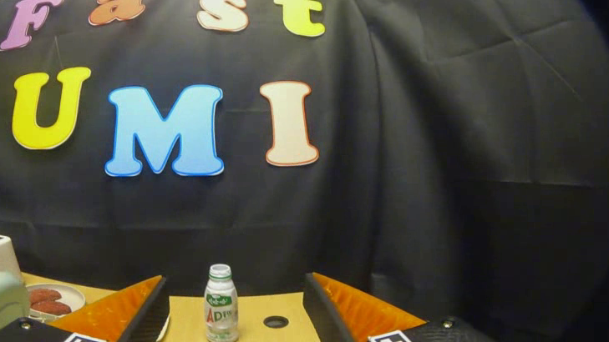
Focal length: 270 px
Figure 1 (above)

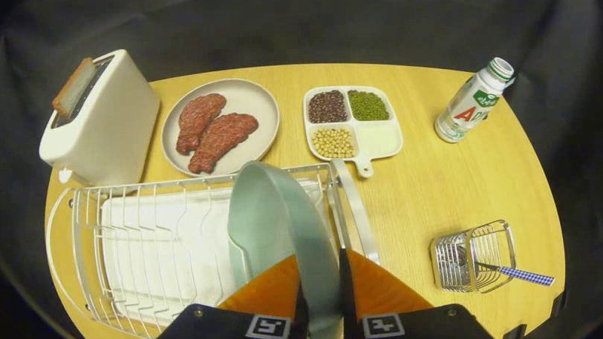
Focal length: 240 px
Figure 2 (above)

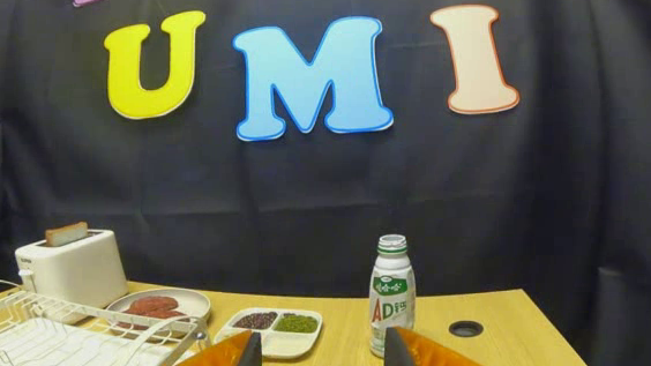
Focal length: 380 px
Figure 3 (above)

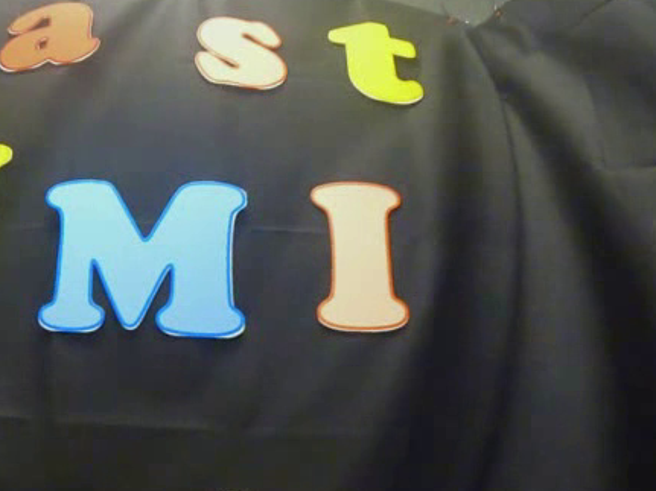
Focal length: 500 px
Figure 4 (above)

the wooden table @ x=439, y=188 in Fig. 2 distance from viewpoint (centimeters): 34.5
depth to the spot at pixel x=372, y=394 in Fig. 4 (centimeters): 81.1
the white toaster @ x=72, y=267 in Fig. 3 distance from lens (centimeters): 56.0
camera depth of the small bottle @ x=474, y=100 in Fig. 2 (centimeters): 27.9
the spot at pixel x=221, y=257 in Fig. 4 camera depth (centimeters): 81.0
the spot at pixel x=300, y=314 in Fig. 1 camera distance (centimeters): 55.3
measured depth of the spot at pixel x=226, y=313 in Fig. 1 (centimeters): 38.6
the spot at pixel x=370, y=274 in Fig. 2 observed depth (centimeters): 10.7
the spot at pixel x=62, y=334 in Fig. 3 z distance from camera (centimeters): 47.4
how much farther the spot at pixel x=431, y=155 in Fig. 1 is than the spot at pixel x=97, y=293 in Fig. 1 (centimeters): 25.3
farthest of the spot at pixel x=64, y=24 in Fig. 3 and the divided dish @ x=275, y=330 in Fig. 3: spot at pixel x=64, y=24 in Fig. 3
